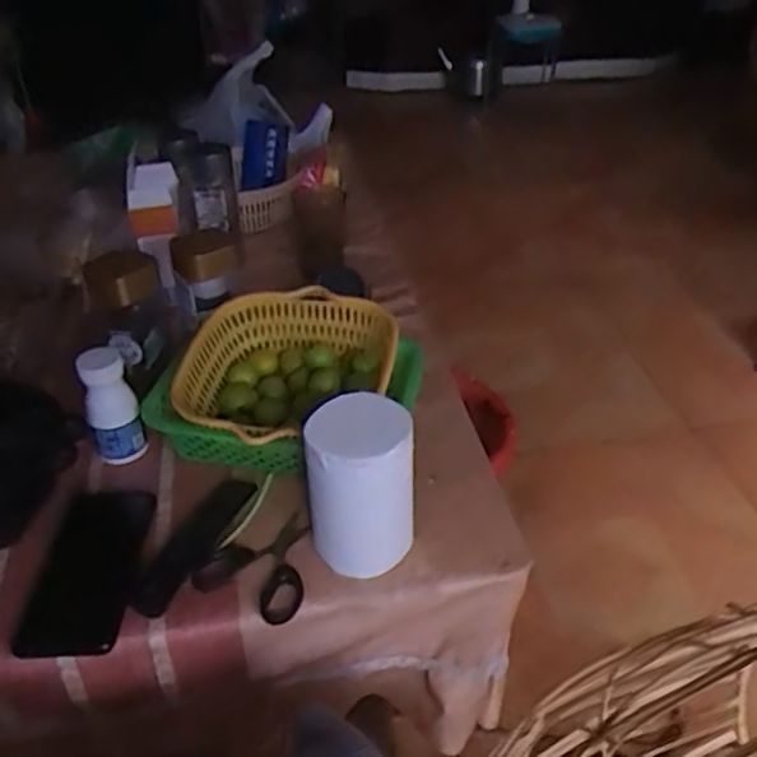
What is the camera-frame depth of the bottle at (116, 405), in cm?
70.0
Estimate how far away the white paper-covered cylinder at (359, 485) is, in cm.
59.7
